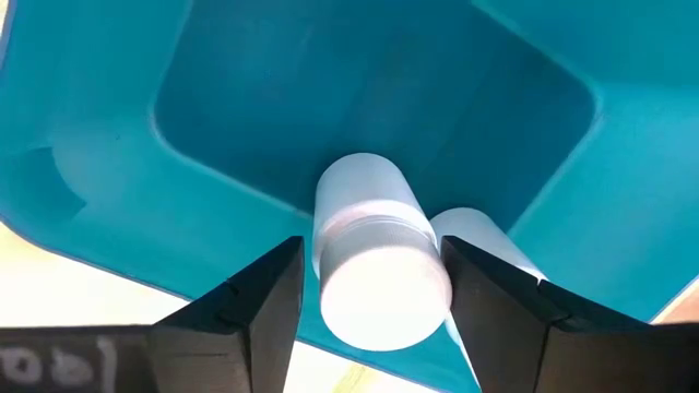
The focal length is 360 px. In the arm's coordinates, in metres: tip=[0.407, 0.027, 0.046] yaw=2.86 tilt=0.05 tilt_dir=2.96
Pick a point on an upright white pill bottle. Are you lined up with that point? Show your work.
Upright white pill bottle: pixel (376, 262)
Where the gripper would land: (381, 253)
Error right in the picture ≈ -0.005 m
Error up in the picture ≈ 0.010 m (measured parallel to the ground, though from here the point appears below the landing spot)
Picture right, in the arm's axes = (cos(yaw), sin(yaw)) = (cos(2.86), sin(2.86)) = (-0.961, 0.278)
Picture up, in the arm's axes = (-sin(yaw), cos(yaw)) = (-0.278, -0.961)
Move = error right × picture right + error up × picture up = -0.005 × (-0.961, 0.278) + 0.010 × (-0.278, -0.961) = (0.002, -0.011) m
Target = tip + move = (0.407, 0.027) + (0.002, -0.011) = (0.409, 0.016) m
Length of the move = √(0.002² + (-0.011)²) = 0.011 m
Lined up (within 0.02 m)? 0.011 < 0.02, so yes
